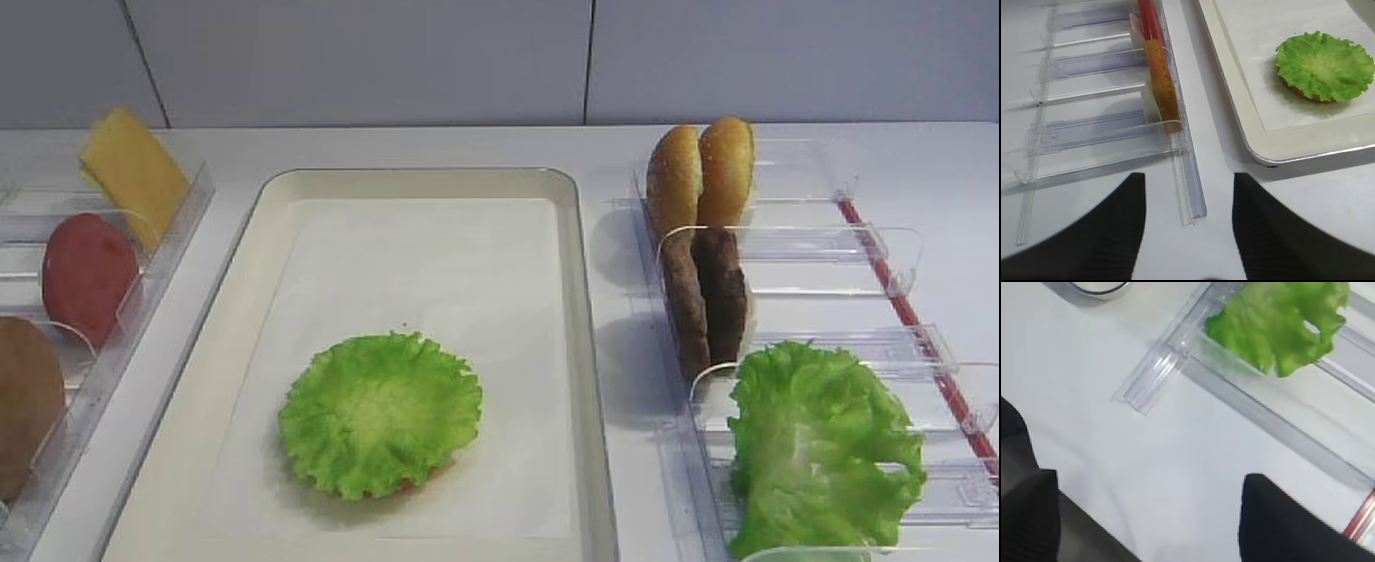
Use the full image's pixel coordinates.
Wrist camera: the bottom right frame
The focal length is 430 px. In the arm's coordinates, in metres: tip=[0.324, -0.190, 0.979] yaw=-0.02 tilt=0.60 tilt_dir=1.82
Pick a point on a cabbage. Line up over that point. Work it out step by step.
Cabbage: pixel (1290, 291)
Going straight down, the gripper lands at: (1199, 491)
Error right in the picture ≈ 0.057 m
Error up in the picture ≈ 0.109 m
Picture right, in the arm's axes = (cos(yaw), sin(yaw)) = (cos(-0.02), sin(-0.02)) = (1.000, -0.020)
Picture up, in the arm's axes = (-sin(yaw), cos(yaw)) = (0.020, 1.000)
Move = error right × picture right + error up × picture up = 0.057 × (1.000, -0.020) + 0.109 × (0.020, 1.000) = (0.059, 0.108) m
New position = tip + move = (0.324, -0.190) + (0.059, 0.108) = (0.383, -0.082) m
Distance to move = √(0.059² + 0.108²) = 0.123 m
Lined up before the move (within 0.02 m)? 0.123 ≥ 0.02, so no
